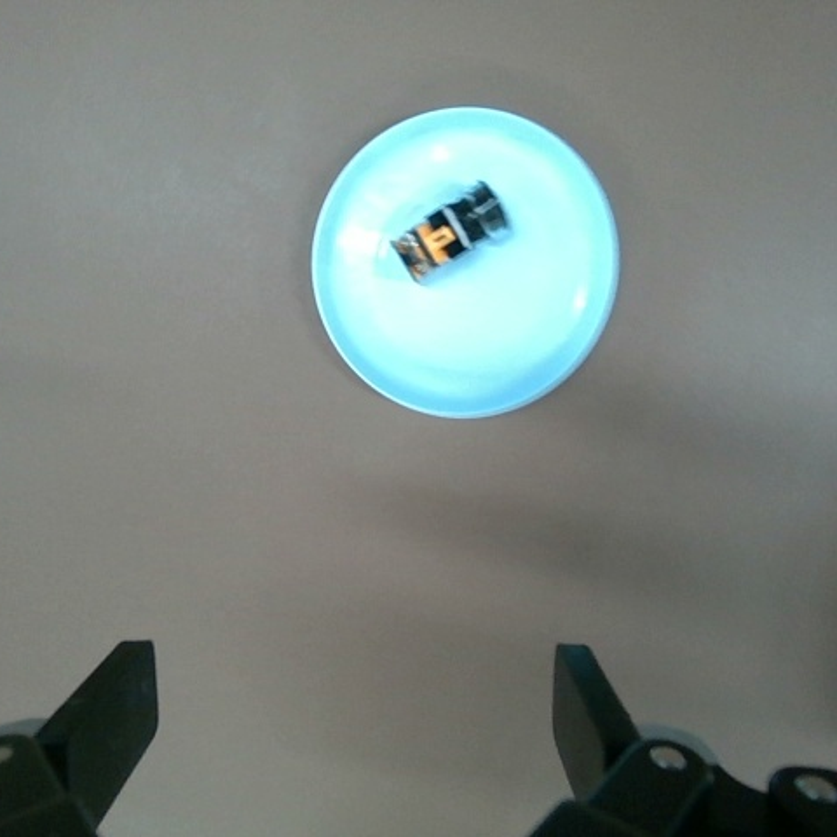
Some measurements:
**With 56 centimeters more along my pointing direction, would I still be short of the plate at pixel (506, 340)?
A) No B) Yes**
A) No

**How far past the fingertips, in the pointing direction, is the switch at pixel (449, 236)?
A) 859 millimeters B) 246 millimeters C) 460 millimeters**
B) 246 millimeters

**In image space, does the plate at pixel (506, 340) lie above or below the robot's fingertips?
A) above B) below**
A) above

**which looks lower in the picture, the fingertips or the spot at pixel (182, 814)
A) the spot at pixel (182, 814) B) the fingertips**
A) the spot at pixel (182, 814)

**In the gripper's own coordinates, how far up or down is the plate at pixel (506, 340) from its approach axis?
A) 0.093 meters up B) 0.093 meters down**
A) 0.093 meters up

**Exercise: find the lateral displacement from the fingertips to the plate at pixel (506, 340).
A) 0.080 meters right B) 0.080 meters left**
A) 0.080 meters right

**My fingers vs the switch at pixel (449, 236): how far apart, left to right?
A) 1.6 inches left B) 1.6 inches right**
B) 1.6 inches right

